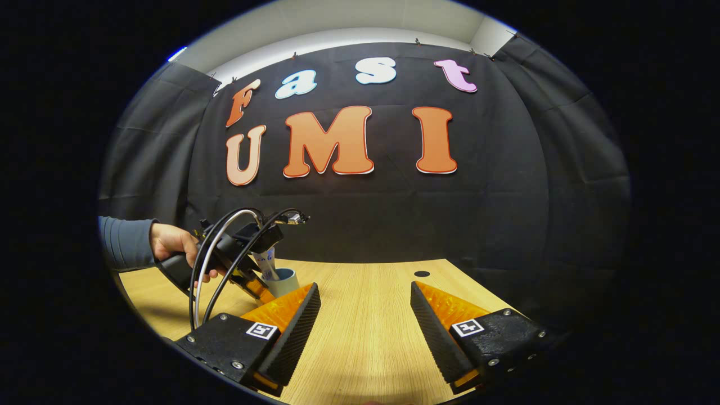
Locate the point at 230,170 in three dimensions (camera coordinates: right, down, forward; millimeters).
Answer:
(-695, -226, 740)

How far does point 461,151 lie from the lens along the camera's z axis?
0.539 metres

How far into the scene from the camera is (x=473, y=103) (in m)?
0.505

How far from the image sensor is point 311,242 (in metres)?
0.661

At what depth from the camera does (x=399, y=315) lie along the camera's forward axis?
0.276 m

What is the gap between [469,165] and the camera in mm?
540

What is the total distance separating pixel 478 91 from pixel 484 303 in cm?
87.1

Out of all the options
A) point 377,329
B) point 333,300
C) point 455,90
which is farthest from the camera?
point 455,90

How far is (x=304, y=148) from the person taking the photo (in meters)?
0.634

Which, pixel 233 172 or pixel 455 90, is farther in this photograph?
pixel 233 172

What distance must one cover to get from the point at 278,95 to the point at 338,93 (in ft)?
1.116

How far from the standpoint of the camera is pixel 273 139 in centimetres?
66.4

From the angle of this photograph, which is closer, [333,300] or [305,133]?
[333,300]

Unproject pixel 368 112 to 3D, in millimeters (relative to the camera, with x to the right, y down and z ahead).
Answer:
(22, -397, 573)

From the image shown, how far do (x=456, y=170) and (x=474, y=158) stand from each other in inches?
3.80

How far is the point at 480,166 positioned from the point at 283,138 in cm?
78.3

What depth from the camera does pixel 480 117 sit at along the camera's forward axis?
50.8cm

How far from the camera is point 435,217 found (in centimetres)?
58.3

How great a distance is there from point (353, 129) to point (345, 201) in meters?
0.293

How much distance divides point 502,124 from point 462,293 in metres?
0.718

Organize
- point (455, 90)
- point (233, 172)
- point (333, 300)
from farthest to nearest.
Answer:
point (233, 172) → point (455, 90) → point (333, 300)

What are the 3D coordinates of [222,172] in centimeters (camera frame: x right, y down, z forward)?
(-77.0, -22.2, 74.9)
